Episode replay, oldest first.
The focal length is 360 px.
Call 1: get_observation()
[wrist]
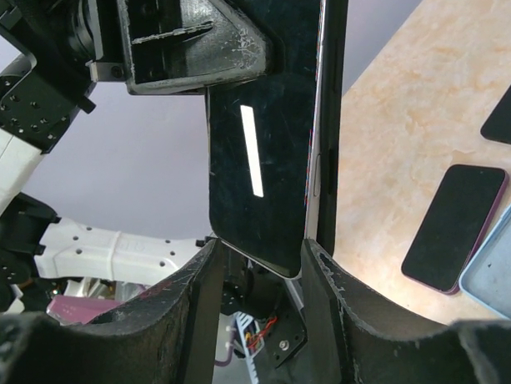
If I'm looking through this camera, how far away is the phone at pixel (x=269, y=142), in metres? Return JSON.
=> {"result_m": 0.153}
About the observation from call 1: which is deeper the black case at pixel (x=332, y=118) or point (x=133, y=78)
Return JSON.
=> {"result": "point (x=133, y=78)"}
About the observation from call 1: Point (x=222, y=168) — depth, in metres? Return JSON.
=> {"result_m": 0.179}
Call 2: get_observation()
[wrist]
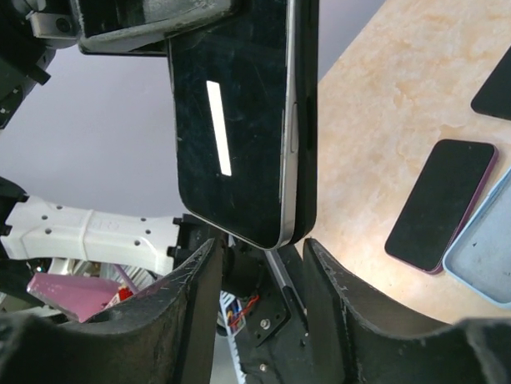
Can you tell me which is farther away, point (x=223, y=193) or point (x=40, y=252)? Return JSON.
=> {"result": "point (x=40, y=252)"}
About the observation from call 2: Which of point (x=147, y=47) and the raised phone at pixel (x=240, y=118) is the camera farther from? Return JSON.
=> {"result": "point (x=147, y=47)"}
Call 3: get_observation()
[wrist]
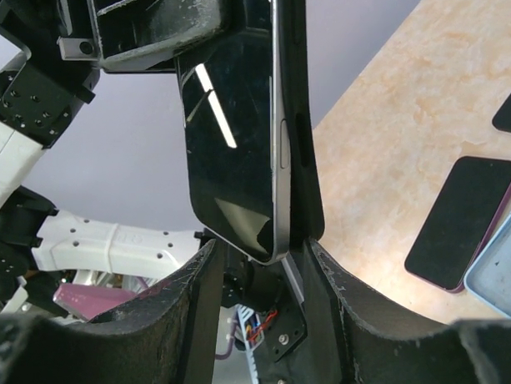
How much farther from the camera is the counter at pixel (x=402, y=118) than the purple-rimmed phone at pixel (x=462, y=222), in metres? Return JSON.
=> {"result_m": 0.158}
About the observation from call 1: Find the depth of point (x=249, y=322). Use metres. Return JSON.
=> {"result_m": 0.582}
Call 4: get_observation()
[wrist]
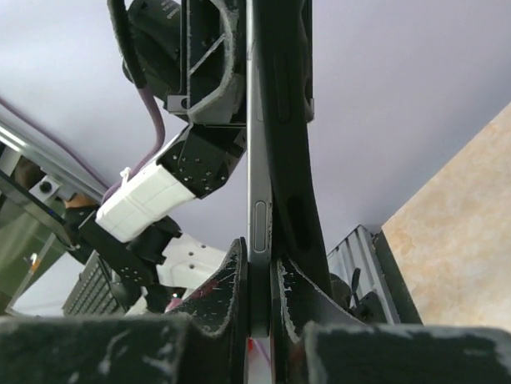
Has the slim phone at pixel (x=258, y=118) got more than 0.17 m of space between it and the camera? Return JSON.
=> {"result": false}
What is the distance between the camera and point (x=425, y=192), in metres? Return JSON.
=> {"result_m": 0.643}
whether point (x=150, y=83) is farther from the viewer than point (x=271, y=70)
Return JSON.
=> {"result": true}
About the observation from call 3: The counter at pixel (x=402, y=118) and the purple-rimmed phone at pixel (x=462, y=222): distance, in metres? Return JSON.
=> {"result_m": 0.211}
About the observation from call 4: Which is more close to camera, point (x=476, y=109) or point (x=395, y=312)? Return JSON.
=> {"result": "point (x=395, y=312)"}
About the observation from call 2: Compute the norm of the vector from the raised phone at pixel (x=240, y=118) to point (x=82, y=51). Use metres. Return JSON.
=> {"result_m": 0.088}
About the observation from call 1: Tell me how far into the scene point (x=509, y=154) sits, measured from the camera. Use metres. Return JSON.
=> {"result_m": 0.378}
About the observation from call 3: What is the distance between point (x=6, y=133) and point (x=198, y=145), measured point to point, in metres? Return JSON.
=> {"result_m": 0.228}
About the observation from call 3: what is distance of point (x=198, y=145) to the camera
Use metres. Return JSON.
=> {"result_m": 0.164}
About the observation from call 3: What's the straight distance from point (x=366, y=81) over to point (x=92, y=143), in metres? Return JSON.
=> {"result_m": 0.520}
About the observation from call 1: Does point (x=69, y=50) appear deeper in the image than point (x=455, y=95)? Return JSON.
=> {"result": false}
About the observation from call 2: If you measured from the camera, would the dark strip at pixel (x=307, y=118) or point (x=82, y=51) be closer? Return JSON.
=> {"result": "dark strip at pixel (x=307, y=118)"}
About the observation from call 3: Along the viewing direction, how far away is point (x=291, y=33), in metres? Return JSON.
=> {"result_m": 0.112}
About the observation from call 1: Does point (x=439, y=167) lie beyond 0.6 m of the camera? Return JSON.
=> {"result": false}
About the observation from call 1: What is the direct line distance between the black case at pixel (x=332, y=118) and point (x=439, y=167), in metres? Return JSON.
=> {"result_m": 0.369}
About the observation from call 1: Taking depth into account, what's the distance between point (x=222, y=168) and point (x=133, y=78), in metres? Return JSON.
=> {"result_m": 0.063}
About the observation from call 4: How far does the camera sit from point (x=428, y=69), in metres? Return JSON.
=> {"result_m": 0.633}
